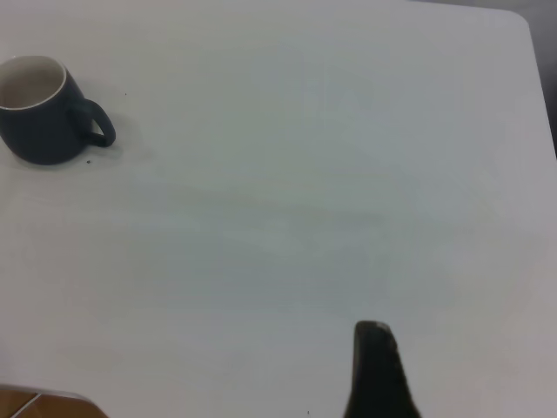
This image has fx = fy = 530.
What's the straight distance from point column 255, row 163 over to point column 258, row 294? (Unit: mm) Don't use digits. One hundred forty-nine millimetres
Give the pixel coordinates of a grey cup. column 39, row 109
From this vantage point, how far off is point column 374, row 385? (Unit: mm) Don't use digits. Ninety-six millimetres
